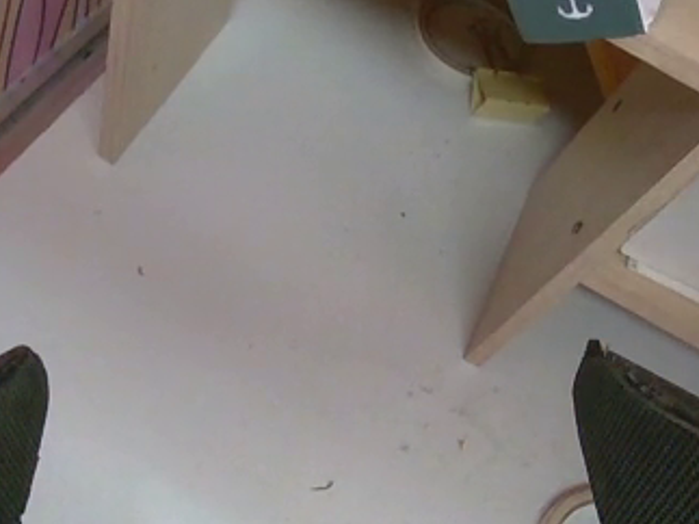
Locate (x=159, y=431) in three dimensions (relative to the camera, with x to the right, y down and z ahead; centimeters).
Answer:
(-9.8, 8.8, 43.5)

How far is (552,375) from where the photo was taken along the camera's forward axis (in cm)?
52.3

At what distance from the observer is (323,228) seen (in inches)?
20.60

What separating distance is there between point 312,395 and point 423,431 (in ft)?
0.22

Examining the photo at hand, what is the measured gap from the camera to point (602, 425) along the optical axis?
0.14 meters

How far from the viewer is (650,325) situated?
562 mm

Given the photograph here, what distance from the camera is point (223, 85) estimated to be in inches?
21.77

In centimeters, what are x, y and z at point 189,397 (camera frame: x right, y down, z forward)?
(-8.5, 7.2, 44.8)

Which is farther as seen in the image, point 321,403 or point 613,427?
point 321,403

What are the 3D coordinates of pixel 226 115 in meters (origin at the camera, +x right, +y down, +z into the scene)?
(-0.079, -0.093, 0.542)

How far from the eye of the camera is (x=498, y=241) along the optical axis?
0.56m

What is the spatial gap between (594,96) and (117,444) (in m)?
0.44

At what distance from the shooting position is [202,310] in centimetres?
47.4

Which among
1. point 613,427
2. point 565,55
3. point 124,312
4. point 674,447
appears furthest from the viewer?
point 565,55

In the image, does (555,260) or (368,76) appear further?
(368,76)

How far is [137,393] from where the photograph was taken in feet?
1.45

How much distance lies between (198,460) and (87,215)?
0.506 feet

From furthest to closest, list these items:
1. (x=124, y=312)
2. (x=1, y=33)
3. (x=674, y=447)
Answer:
(x=1, y=33) > (x=124, y=312) > (x=674, y=447)

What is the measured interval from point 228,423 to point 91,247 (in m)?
0.12

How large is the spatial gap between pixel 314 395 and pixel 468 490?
0.326 ft

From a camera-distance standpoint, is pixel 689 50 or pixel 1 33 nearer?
pixel 689 50

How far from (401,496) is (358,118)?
0.826ft

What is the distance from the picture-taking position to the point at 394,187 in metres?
0.56
